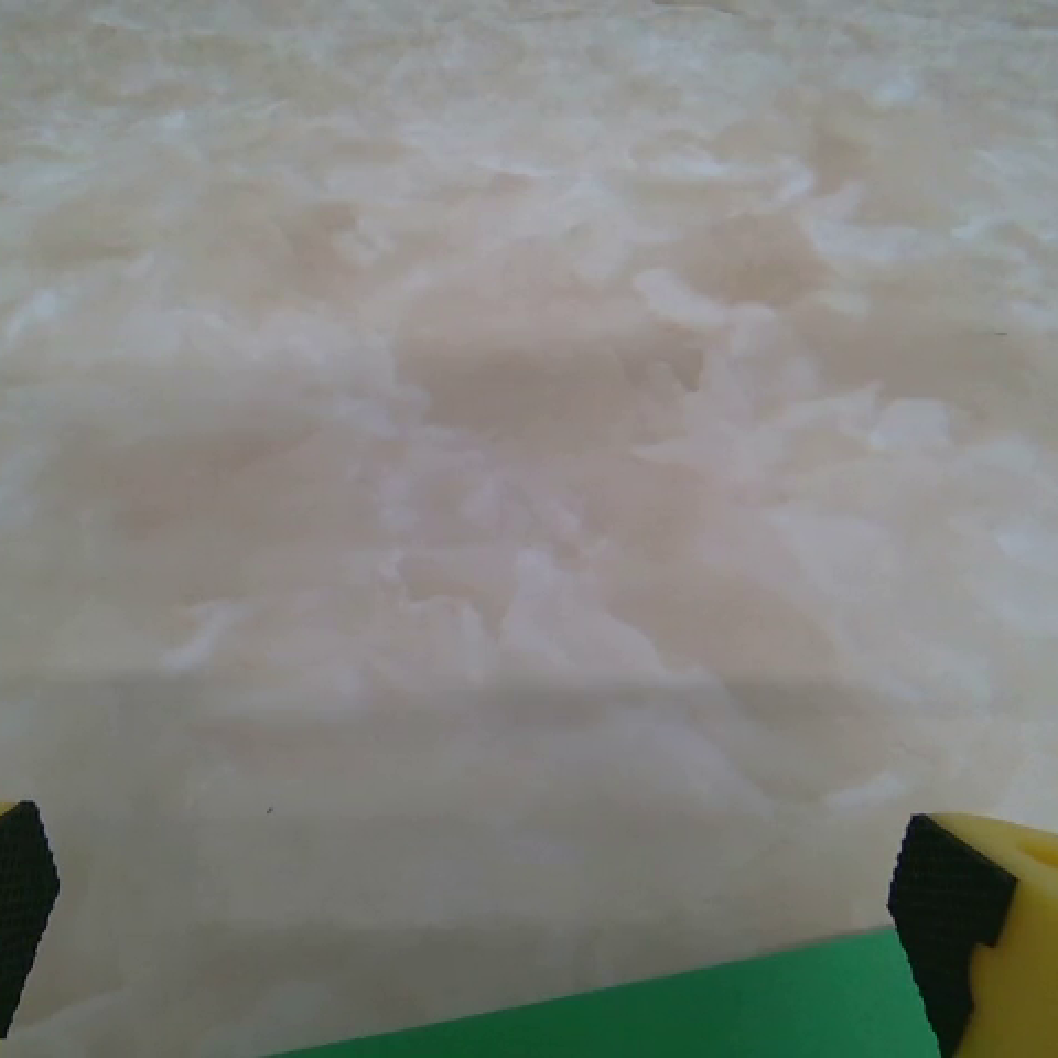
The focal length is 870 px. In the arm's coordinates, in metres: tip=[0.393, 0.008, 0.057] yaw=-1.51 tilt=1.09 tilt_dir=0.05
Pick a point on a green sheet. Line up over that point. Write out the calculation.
Green sheet: at (655, 1021)
Spot straight below the gripper: (464, 944)
Gap right in the picture ≈ 0.028 m
Gap up in the picture ≈ -0.010 m
Picture right, in the arm's axes = (cos(yaw), sin(yaw)) = (cos(-1.51), sin(-1.51)) = (0.061, -0.998)
Picture up, in the arm's axes = (-sin(yaw), cos(yaw)) = (0.998, 0.061)
Move = gap right × picture right + gap up × picture up = 0.028 × (0.061, -0.998) + (-0.010) × (0.998, 0.061) = (-0.008, -0.029) m
Target = tip + move = (0.393, 0.008) + (-0.008, -0.029) = (0.385, -0.021) m
Distance to move = √((-0.008)² + (-0.029)²) = 0.030 m
Lined up already (within 0.02 m)? 0.030 ≥ 0.02, so no
